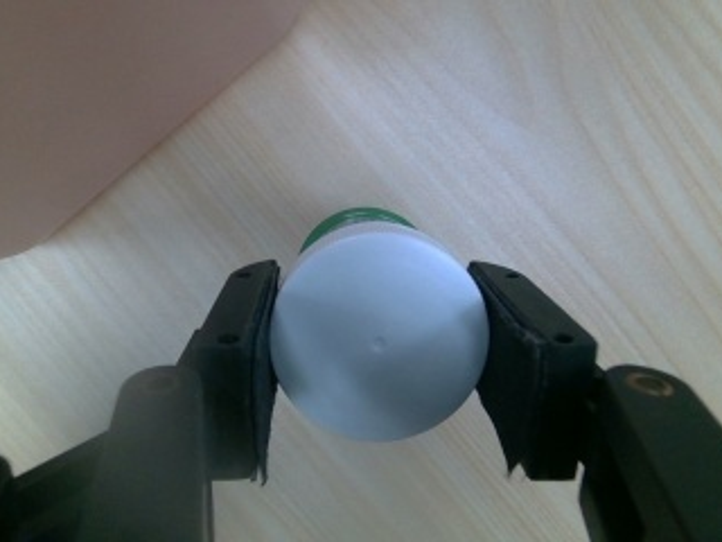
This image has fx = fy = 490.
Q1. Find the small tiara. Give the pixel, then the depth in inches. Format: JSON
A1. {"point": null, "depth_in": null}

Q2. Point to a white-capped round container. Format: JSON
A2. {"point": [375, 333]}

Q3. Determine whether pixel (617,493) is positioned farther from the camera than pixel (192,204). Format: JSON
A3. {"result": false}

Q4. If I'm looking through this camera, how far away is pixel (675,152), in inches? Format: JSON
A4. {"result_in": 6.9}

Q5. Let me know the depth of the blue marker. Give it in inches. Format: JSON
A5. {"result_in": null}

